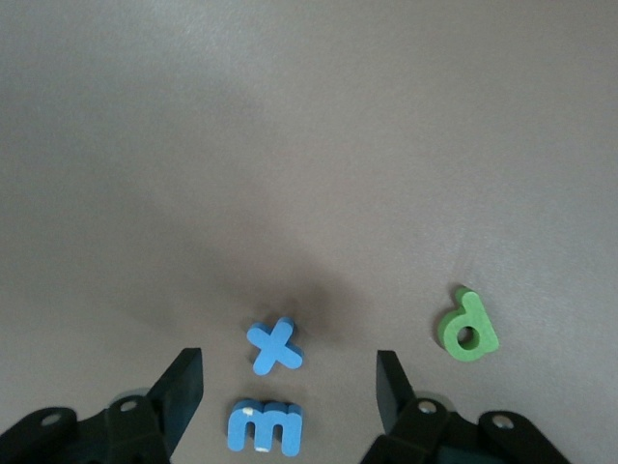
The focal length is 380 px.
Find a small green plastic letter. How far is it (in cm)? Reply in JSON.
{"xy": [468, 316], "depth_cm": 17.6}
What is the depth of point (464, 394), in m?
0.189
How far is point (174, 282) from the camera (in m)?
0.184
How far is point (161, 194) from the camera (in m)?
0.179
